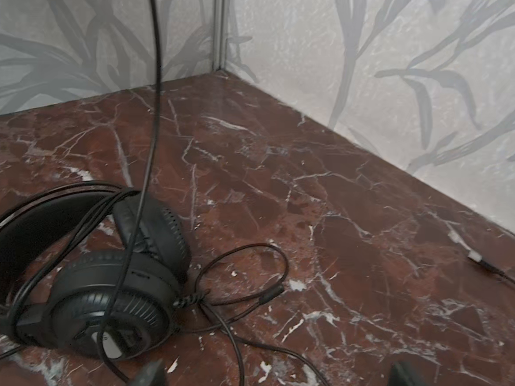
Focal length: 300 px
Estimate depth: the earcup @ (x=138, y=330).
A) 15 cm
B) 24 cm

B)

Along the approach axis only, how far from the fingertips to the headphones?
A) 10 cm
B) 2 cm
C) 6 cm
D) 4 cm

A)

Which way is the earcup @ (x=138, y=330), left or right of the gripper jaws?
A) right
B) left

B)

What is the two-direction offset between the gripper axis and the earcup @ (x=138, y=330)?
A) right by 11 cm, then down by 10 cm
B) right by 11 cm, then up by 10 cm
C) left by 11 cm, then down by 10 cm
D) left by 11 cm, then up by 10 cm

C)

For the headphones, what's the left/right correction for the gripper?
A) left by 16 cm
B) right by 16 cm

A)

